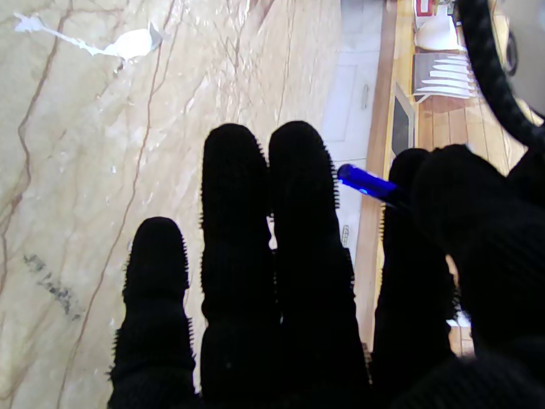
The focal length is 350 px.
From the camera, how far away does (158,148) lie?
231 millimetres

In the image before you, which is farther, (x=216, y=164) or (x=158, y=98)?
(x=158, y=98)

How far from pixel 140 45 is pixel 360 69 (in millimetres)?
655

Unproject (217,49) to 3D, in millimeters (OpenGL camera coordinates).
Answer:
(-43, 127, -293)

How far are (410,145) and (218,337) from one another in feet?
1.904

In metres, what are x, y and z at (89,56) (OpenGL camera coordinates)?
(-0.086, 0.071, -0.176)

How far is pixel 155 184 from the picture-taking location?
23.3 centimetres

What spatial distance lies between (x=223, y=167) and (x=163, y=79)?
161mm

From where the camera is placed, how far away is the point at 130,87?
0.204 m

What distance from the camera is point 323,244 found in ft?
0.309

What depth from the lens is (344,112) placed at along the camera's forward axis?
703mm

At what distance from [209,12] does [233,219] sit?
0.237m

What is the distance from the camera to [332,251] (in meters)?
0.095

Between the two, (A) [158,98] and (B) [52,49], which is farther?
(A) [158,98]

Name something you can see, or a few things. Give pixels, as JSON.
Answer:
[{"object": "thin blue glass rod", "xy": [366, 181]}]

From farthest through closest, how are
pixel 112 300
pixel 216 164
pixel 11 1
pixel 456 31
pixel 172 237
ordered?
pixel 456 31 → pixel 112 300 → pixel 11 1 → pixel 172 237 → pixel 216 164

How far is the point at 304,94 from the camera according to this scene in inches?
22.46

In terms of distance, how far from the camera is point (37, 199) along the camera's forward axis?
0.158m
